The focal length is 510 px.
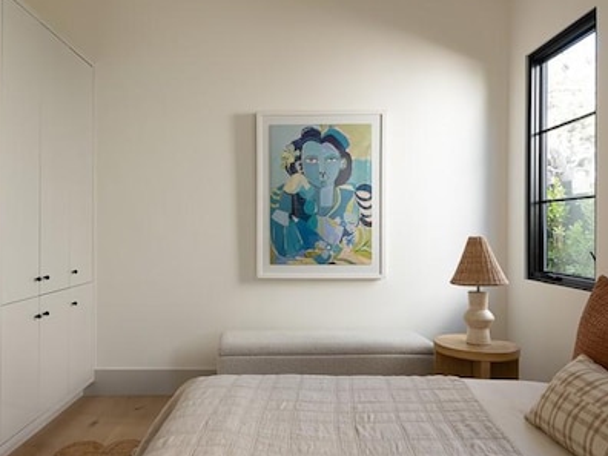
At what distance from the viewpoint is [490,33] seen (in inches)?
143

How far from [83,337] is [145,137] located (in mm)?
1417

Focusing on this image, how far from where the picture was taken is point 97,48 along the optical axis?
137 inches

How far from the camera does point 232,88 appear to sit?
139 inches

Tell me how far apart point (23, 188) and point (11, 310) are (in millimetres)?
633

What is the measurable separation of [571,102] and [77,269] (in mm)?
3127

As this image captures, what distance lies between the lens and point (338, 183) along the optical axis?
3.53 metres

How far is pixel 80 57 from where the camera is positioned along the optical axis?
10.6ft

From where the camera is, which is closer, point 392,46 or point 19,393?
point 19,393

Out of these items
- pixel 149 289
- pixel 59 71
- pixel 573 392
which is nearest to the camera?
pixel 573 392

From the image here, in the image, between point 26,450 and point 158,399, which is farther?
point 158,399

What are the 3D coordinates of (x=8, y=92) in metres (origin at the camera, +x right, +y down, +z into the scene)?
(-1.46, -0.67, 2.43)

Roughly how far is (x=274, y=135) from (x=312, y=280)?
104cm

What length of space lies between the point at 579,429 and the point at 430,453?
1.32ft

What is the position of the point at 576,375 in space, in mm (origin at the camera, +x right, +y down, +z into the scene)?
(821, 448, 1593)

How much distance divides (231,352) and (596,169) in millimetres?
2203

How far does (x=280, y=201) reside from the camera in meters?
3.51

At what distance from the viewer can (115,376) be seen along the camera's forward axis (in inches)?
136

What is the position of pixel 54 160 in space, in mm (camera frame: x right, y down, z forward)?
(-1461, -395, 2884)

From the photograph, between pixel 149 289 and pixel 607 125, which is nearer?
pixel 607 125

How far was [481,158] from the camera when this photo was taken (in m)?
3.64

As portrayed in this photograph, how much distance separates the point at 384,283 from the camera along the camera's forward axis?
3.59 metres

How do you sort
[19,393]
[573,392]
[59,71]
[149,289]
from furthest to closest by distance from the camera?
[149,289] > [59,71] > [19,393] > [573,392]
